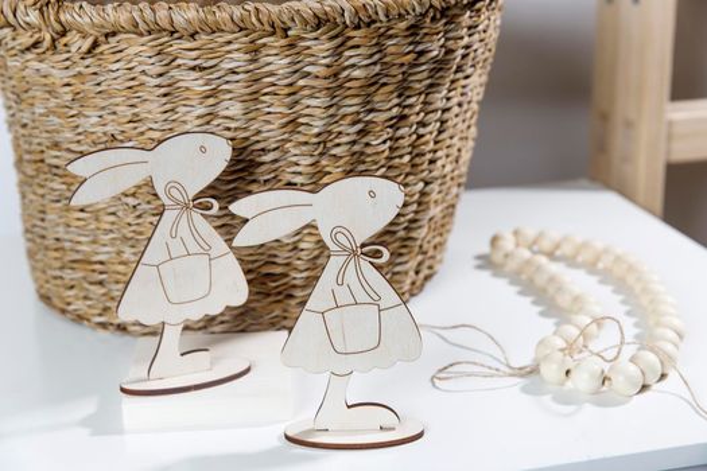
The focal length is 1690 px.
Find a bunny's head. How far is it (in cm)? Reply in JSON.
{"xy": [321, 209], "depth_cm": 119.6}
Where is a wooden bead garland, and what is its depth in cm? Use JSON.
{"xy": [589, 311], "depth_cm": 139.0}
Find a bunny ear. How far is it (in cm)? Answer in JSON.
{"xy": [272, 215], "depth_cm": 120.5}
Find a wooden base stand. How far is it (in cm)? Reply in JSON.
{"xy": [353, 436], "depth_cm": 121.1}
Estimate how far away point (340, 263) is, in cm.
119.7
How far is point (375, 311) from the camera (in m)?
1.20
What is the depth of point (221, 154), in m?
1.25
